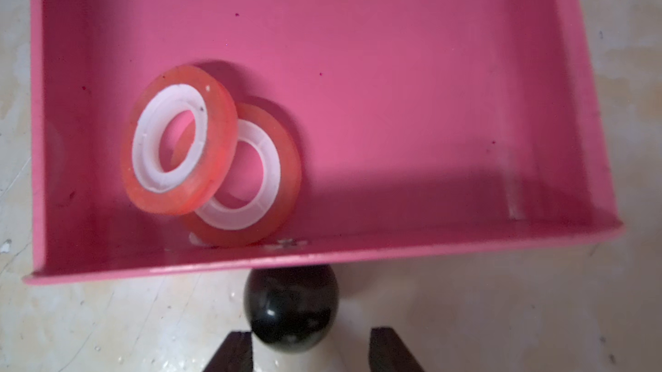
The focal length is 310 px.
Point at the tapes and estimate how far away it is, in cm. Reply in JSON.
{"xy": [219, 161], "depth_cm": 11.0}
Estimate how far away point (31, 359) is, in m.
0.143
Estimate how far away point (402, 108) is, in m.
0.113
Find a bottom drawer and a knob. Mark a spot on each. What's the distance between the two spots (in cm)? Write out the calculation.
Bottom drawer: at (387, 52), depth ≈ 11.5 cm
Knob: at (292, 311), depth ≈ 9.0 cm
Difference across the image ≈ 8.7 cm
Depth difference = 11.5 − 9.0 = 2.5 cm
Straight-line distance = √(difference across the image² + depth difference²) = √(8.7² + 2.5²) = 9.1 cm
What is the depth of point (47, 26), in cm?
11.1
